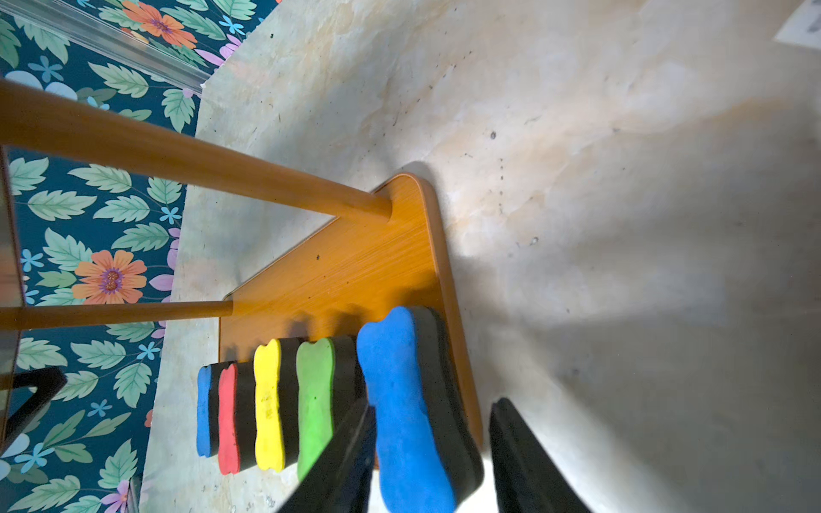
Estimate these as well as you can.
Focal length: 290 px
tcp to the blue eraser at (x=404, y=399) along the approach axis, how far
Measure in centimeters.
1.2 cm
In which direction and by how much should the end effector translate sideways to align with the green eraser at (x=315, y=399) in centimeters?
left 5.7 cm
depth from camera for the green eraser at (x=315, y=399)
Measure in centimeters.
15.1 cm
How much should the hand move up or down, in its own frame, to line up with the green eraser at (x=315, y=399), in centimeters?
down 4.5 cm
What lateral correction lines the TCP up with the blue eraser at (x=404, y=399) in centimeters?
left 0.8 cm
